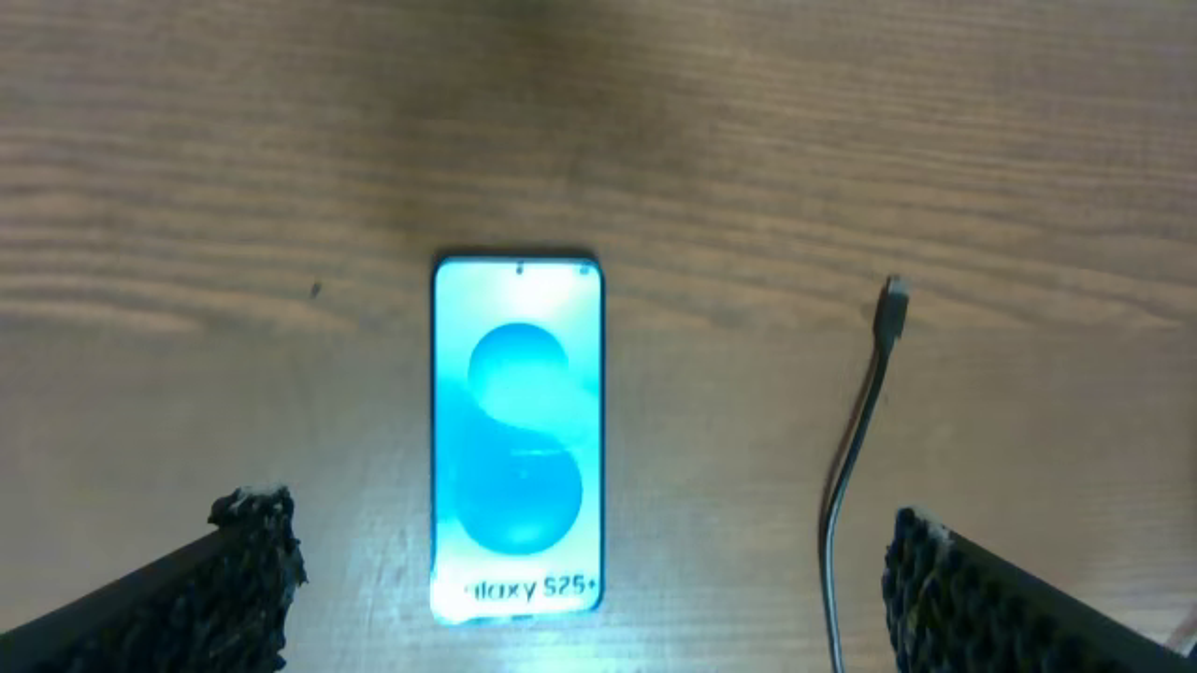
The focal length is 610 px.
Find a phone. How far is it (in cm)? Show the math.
Pixel: (517, 305)
Endpoints: (517, 257), (517, 615)
Size in the image = 615 − 257 = 358 px
Actual size ≈ 15.8 cm
Depth = focal length × actual size ÷ size in the image = 610 × 15.8 ÷ 358 = 26.9 cm
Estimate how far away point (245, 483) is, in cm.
25.4
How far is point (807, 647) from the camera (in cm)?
30.1
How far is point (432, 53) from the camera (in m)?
0.27
